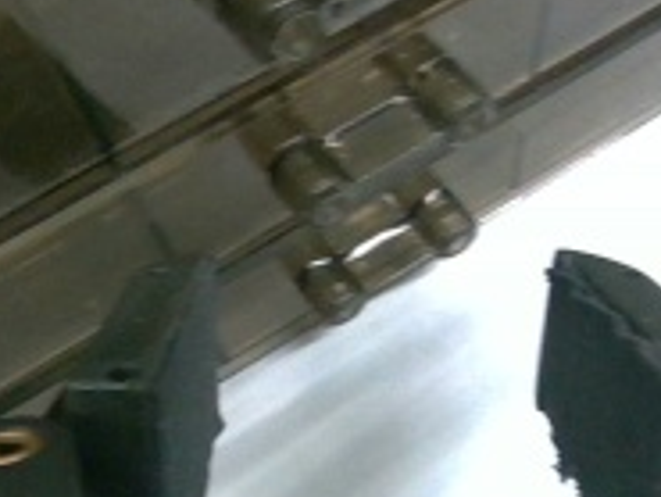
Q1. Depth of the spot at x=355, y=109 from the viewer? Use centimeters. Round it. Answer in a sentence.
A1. The camera is separated from the spot at x=355, y=109 by 12 cm.

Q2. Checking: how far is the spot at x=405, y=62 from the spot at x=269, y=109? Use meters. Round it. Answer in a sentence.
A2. The spot at x=405, y=62 and the spot at x=269, y=109 sit about 0.02 m from each other.

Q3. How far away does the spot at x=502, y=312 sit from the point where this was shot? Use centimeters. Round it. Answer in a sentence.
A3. The spot at x=502, y=312 has a depth from the camera of 16 cm.

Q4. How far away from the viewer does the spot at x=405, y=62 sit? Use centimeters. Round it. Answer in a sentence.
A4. The camera sees the spot at x=405, y=62 at a depth of 12 cm.

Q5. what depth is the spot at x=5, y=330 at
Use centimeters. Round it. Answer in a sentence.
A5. The spot at x=5, y=330 appears at a camera distance of 11 cm.

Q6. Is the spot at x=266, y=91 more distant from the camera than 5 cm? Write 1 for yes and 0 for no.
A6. 1

